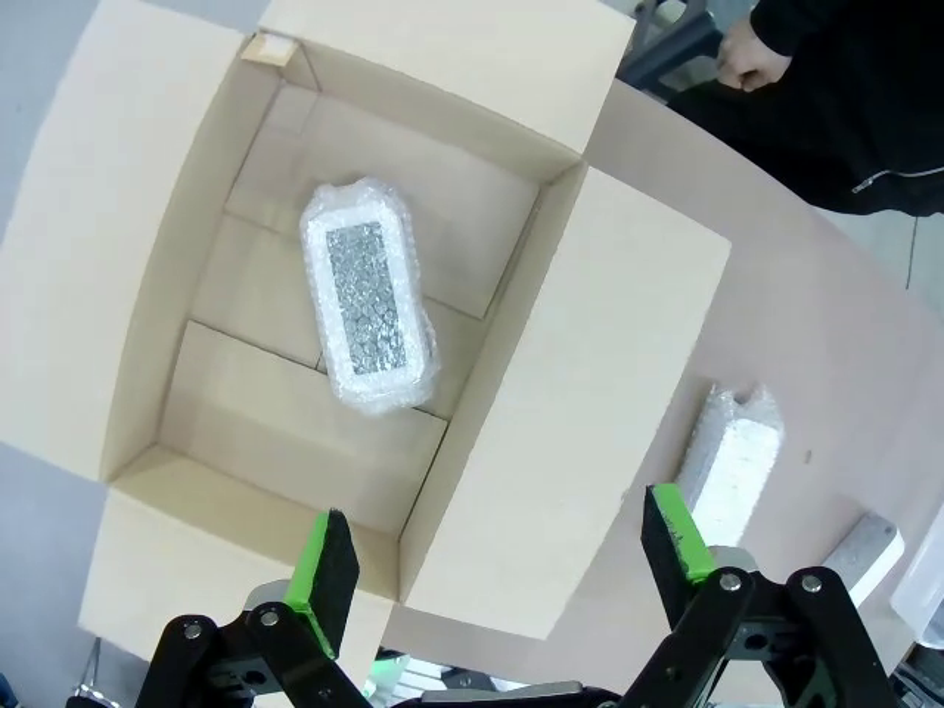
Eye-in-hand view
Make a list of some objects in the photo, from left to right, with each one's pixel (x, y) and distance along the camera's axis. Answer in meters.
open cardboard box: [158, 334]; 0.370 m
bubble wrapped package: [378, 338]; 0.388 m
dark chair: [702, 25]; 0.880 m
bubble wrapped package: [733, 449]; 0.441 m
white rectangular device: [875, 545]; 0.498 m

